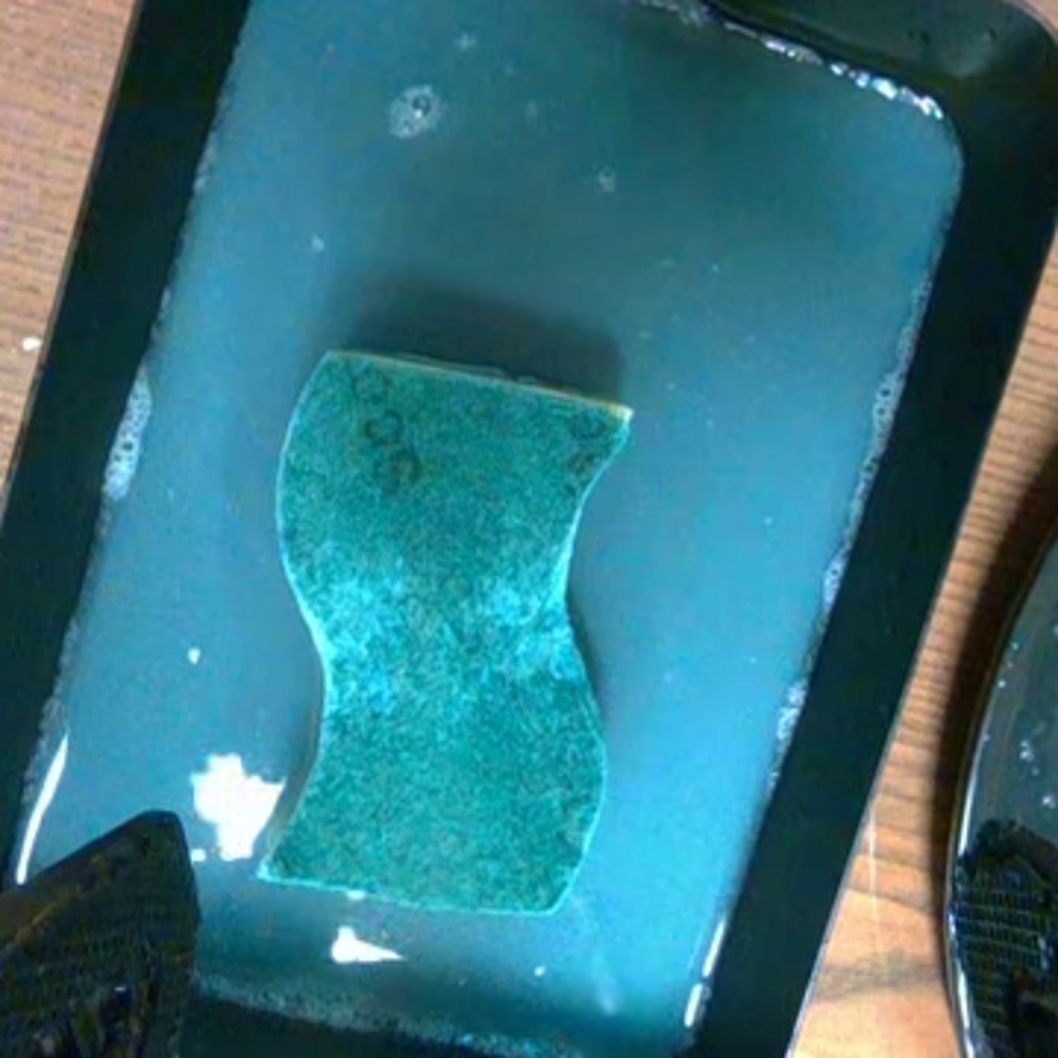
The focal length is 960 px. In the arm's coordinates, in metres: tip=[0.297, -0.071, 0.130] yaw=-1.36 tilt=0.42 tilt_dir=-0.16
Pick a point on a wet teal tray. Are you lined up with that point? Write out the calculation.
Wet teal tray: at (968, 442)
Spot straight below the gripper: (491, 656)
Gap right in the picture ≈ 0.110 m
Gap up in the picture ≈ 0.047 m
Picture right, in the arm's axes = (cos(yaw), sin(yaw)) = (cos(-1.36), sin(-1.36)) = (0.209, -0.978)
Picture up, in the arm's axes = (-sin(yaw), cos(yaw)) = (0.978, 0.209)
Move = gap right · picture right + gap up · picture up = 0.110 · (0.209, -0.978) + 0.047 · (0.978, 0.209) = (0.069, -0.098) m
Target = tip + move = (0.297, -0.071) + (0.069, -0.098) = (0.366, -0.169) m
Length of the move = √(0.069² + (-0.098)²) = 0.120 m
Lined up (within 0.02 m)? 0.120 ≥ 0.02, so no
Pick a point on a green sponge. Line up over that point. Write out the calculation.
Green sponge: at (454, 633)
Spot straight below the gripper: (491, 656)
Gap right in the picture ≈ -0.008 m
Gap up in the picture ≈ 0.005 m
Picture right, in the arm's axes = (cos(yaw), sin(yaw)) = (cos(-1.36), sin(-1.36)) = (0.209, -0.978)
Picture up, in the arm's axes = (-sin(yaw), cos(yaw)) = (0.978, 0.209)
Move = gap right · picture right + gap up · picture up = -0.008 · (0.209, -0.978) + 0.005 · (0.978, 0.209) = (0.003, 0.009) m
Target = tip + move = (0.297, -0.071) + (0.003, 0.009) = (0.300, -0.062) m
Length of the move = √(0.003² + 0.009²) = 0.009 m
Lined up to begin with (within 0.02 m)? 0.009 < 0.02, so yes
